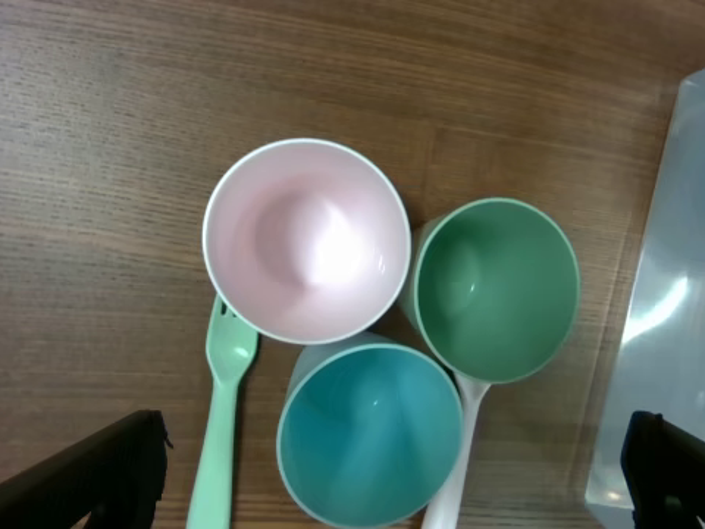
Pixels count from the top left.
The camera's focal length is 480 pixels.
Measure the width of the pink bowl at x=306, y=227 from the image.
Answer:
7.8 centimetres
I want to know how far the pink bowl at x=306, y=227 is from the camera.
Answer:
25.4 centimetres
